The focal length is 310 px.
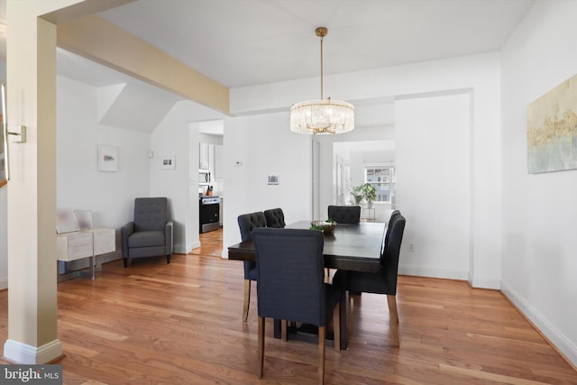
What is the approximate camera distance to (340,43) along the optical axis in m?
3.35

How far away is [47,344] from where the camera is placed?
2107 millimetres

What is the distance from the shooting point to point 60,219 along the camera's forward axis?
4.13 metres

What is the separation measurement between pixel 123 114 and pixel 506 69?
5.20 meters

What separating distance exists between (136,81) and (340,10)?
3.20m

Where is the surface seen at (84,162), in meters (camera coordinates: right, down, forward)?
(-3.00, -0.44, 4.59)

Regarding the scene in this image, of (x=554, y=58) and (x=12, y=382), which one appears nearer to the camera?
(x=12, y=382)

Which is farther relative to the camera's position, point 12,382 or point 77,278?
point 77,278

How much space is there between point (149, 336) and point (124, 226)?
107 inches

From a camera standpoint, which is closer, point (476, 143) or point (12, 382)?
point (12, 382)

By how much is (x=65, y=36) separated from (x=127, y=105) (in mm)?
2378

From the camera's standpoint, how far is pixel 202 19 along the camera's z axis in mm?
2840

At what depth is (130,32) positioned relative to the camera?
3111 millimetres

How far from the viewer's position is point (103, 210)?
489cm

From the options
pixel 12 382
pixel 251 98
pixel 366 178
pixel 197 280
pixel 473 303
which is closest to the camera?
pixel 12 382

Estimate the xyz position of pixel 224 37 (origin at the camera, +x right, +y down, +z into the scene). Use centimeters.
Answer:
(-65, -158, 319)

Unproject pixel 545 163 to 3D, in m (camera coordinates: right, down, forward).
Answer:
(2.00, -0.22, 2.43)

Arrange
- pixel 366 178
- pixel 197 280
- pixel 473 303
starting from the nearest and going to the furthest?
pixel 473 303 < pixel 197 280 < pixel 366 178

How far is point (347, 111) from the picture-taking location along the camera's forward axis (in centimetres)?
315

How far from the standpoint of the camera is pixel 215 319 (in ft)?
9.25

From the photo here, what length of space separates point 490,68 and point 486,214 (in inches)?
66.0

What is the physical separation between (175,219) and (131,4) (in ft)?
12.3

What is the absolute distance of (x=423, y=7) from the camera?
105 inches
